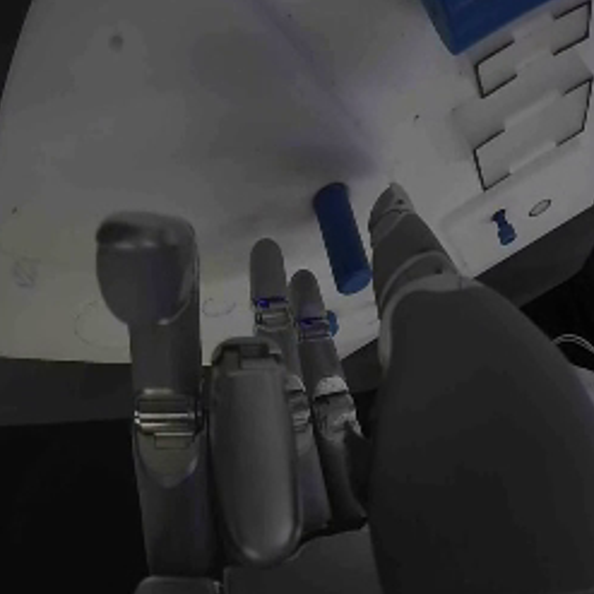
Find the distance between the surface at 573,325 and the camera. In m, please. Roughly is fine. It's roughly 0.98 m from the lens.
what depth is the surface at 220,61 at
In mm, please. 85 mm from the camera.
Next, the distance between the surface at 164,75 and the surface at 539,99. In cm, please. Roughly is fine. Straight line: 15 cm.
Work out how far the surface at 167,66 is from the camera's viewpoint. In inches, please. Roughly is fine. That's 3 in.
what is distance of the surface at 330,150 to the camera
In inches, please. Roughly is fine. Estimated at 5 in.
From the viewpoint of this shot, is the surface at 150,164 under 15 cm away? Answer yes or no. yes
